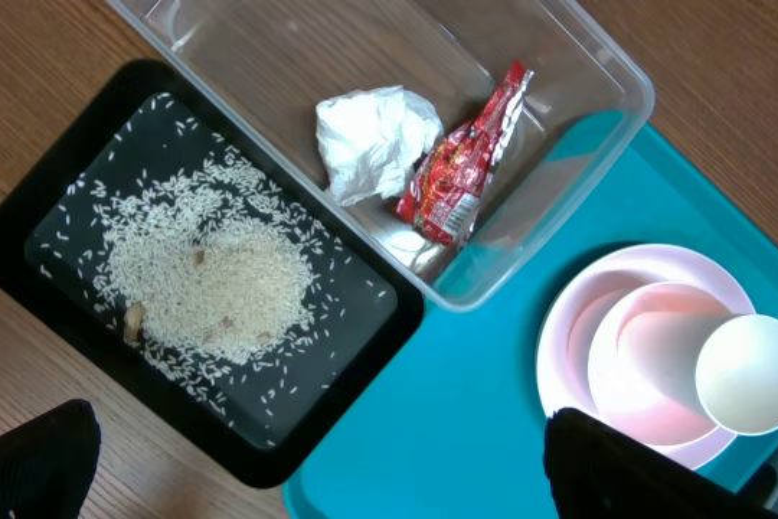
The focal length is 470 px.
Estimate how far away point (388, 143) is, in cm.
31.2
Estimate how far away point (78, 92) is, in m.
0.348
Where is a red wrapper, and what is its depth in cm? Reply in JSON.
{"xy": [440, 202], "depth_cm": 32.8}
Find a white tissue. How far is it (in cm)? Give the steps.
Pixel: (378, 124)
Edges: (321, 154), (441, 130)
Apparent span = sqrt((441 - 321)^2 + (154 - 130)^2) = 122 px
True span: about 8.5 cm
Distance = focal length * true span / apparent span = 470 * 8.5 / 122 = 32.7 cm
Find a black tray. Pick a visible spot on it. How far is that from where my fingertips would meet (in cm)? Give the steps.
Where the fingertips would meet: pixel (320, 426), depth: about 9.5 cm
Black tray: pixel (20, 228), depth: about 33.7 cm
Forward = object depth - fingertip depth = 33.7 - 9.5 = 24.2 cm
Right of the fingertips: about -22.0 cm
Down from the fingertips: about -5.7 cm
Distance = sqrt(forward^2 + right^2 + down^2) = sqrt(24.2^2 + (-22.0)^2 + (-5.7)^2) = 33.2 cm
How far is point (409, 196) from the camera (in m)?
0.335
